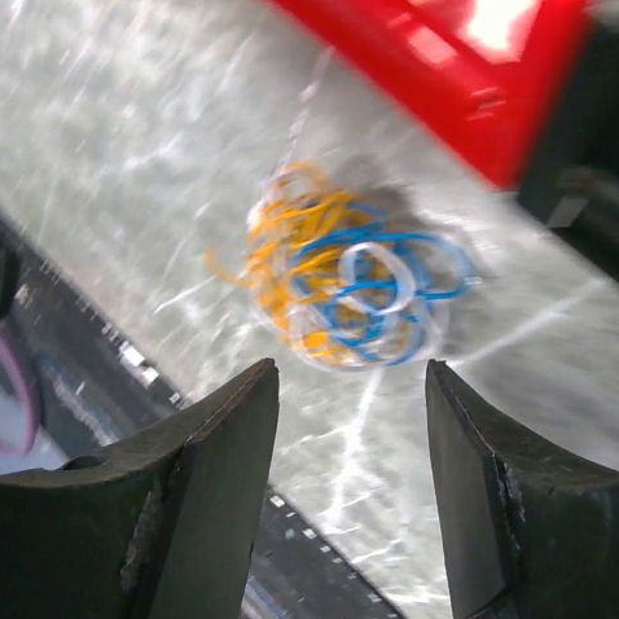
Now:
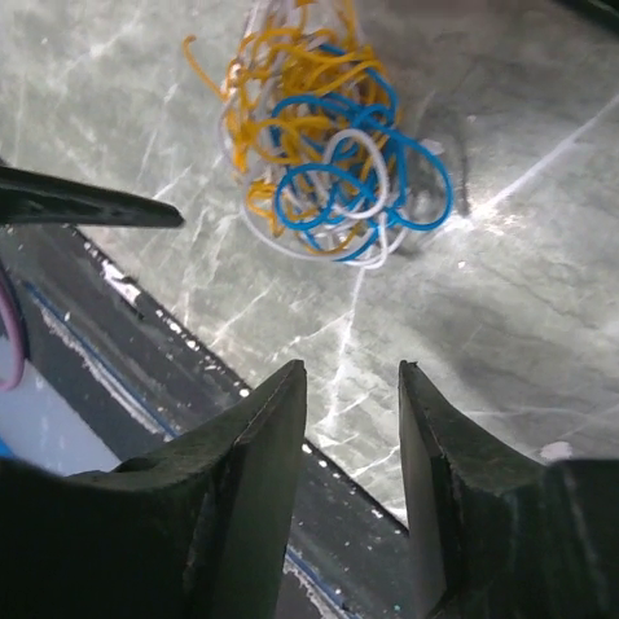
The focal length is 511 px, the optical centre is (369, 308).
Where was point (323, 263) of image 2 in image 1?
[336, 376]
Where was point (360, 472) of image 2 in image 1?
[360, 559]
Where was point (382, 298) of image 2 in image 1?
[389, 413]
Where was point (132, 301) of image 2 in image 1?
[147, 385]
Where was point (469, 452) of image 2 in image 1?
on the gripper
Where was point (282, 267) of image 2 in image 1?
[298, 374]
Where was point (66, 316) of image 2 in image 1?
[80, 387]
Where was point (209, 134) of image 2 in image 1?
[236, 251]
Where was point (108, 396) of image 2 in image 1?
hidden
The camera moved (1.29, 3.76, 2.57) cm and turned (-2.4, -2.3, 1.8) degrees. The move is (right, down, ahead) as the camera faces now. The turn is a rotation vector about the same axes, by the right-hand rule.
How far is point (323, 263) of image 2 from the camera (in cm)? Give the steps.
Same point in image 1: (336, 376)
Lens distortion: small
Without the rotation = (336, 376) rotated by (2.4, 2.3, -1.8) degrees = (358, 355)
Parallax in y = 355 − 263 = 92 px
Pixels from centre = 355 − 308 = 47 px
Depth = (focal length × move down − pixels from centre × move ahead) / parallax = (511 × 3.76 − 47 × 2.57) / 92 = (1921.36 − 120.79) / 92 = 1800.57 / 92 = 19.6 cm
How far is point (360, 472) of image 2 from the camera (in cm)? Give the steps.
Same point in image 1: (360, 559)
Lens distortion: small
Without the rotation = (360, 559) rotated by (2.4, 2.3, -1.8) degrees = (388, 533)
Parallax in y = 533 − 472 = 61 px
Pixels from centre = 533 − 308 = 225 px
Depth = (focal length × move down − pixels from centre × move ahead) / parallax = (511 × 3.76 − 225 × 2.57) / 61 = (1921.36 − 578.25) / 61 = 1343.11 / 61 = 22.0 cm
